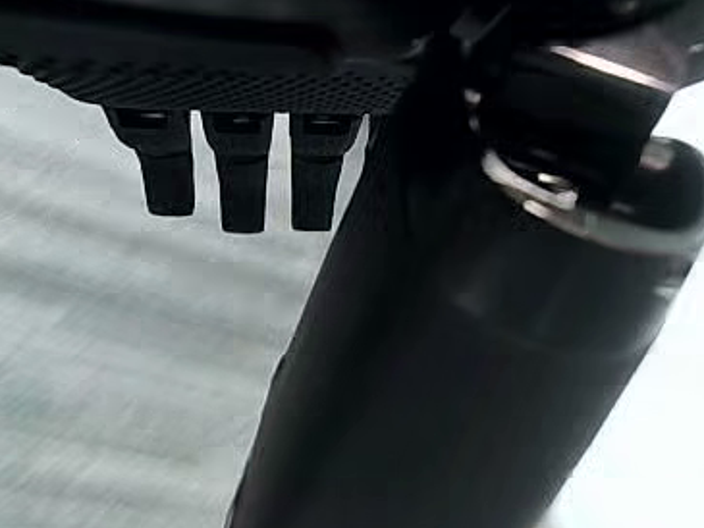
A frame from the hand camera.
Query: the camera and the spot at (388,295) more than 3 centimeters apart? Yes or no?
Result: yes
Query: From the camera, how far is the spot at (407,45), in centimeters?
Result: 6.2 centimeters
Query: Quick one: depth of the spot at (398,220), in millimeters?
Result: 63 millimeters
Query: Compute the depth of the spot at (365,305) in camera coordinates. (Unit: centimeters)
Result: 6.6 centimeters
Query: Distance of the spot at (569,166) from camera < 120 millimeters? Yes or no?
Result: yes
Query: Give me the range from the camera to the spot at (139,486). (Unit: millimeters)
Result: 608 millimeters
